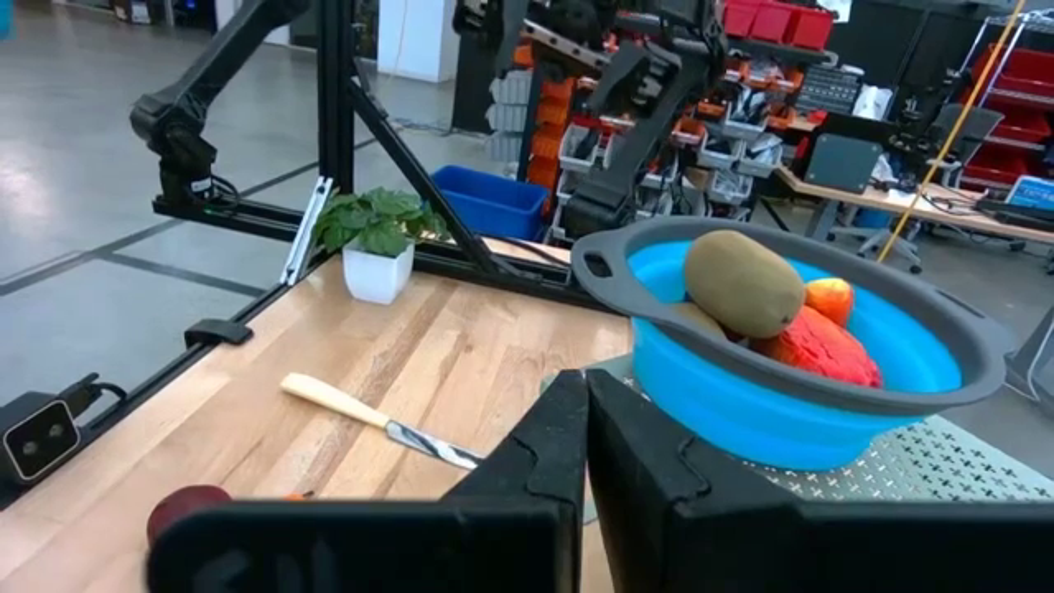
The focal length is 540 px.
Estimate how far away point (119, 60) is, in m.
4.939
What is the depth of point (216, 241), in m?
2.435
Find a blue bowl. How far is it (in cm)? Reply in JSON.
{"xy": [796, 420], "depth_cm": 23.7}
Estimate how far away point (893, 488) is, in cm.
28.0
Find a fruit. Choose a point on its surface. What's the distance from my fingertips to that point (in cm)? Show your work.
Where the fingertips would meet: pixel (581, 390), depth ≈ 10.9 cm
Fruit: pixel (745, 285), depth ≈ 28.6 cm
Forward = object depth − fingertip depth = 28.6 − 10.9 = 17.7 cm
Right of the fingertips ≈ 10.5 cm
Down from the fingertips ≈ -2.6 cm
Straight-line distance = √(forward² + right² + down²) = √(17.7² + 10.5² + (-2.6)²) = 20.7 cm
